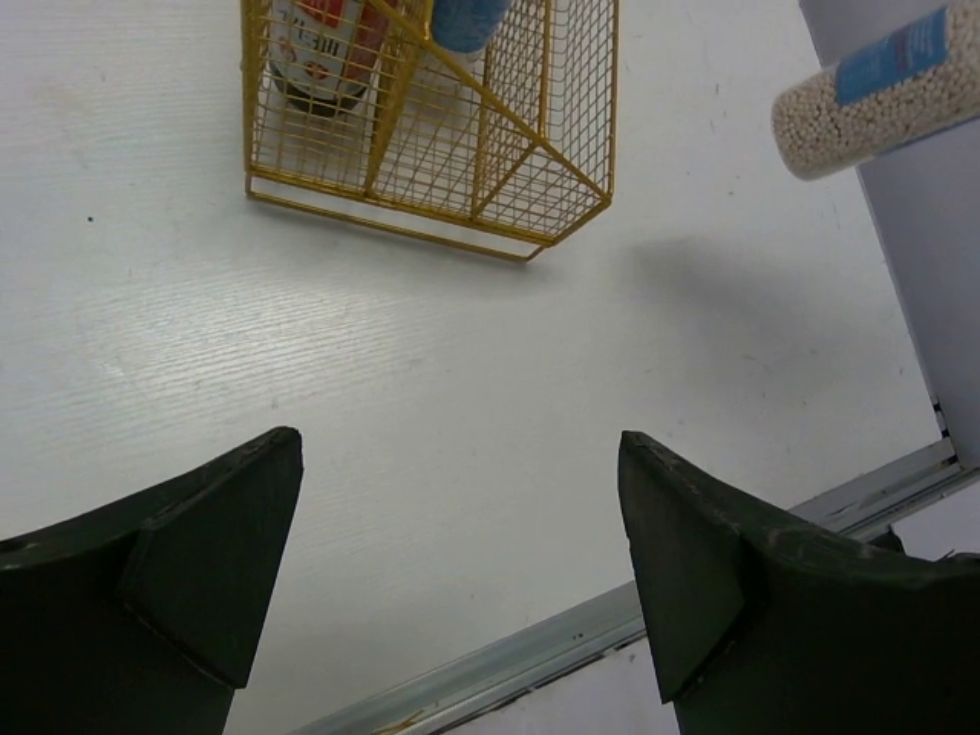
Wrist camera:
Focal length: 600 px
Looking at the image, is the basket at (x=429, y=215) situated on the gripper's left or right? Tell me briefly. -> That's left.
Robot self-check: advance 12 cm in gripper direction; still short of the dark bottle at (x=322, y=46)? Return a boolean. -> true
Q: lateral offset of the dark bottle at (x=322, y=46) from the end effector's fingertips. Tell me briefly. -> 8.2 cm left or so.
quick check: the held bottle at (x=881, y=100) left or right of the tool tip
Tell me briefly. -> I'm going with right.
